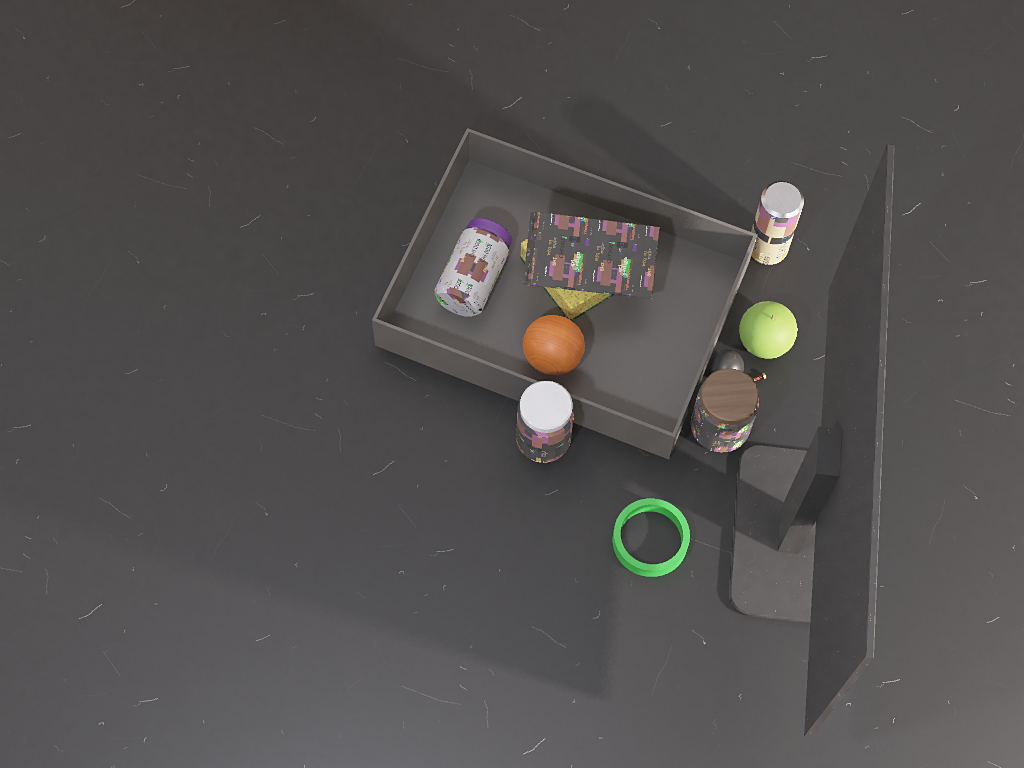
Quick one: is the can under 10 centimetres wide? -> yes
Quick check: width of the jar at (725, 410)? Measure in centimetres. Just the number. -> 7
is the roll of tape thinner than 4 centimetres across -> no
